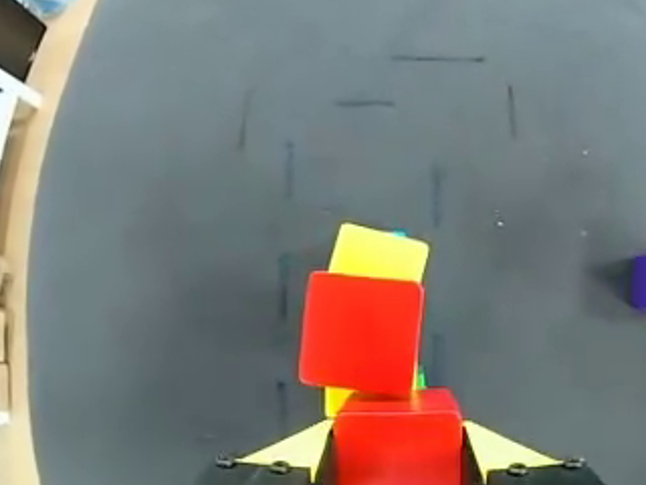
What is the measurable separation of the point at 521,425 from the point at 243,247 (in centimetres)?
18.6

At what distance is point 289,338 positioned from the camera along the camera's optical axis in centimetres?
22.9

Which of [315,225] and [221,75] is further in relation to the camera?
[221,75]

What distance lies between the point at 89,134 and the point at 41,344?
0.157 m

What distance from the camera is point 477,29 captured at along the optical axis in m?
0.239

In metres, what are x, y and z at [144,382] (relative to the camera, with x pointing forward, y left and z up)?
(0.242, 0.116, -0.085)

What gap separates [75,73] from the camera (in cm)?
29.6

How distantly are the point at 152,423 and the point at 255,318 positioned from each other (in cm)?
10.0

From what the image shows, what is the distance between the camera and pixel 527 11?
0.770 feet

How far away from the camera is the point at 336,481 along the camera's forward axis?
90mm

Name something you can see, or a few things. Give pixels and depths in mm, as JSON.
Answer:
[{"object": "held red cube", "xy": [398, 471], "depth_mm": 91}]

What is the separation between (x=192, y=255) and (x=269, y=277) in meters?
0.051

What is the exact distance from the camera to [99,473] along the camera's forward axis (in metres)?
0.239

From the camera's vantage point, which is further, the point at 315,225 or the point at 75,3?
the point at 75,3

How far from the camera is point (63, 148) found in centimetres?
28.4

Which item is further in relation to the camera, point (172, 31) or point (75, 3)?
point (75, 3)

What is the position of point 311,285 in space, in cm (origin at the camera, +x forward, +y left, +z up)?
(11.2, 0.3, -1.1)

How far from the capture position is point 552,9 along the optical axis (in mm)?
232
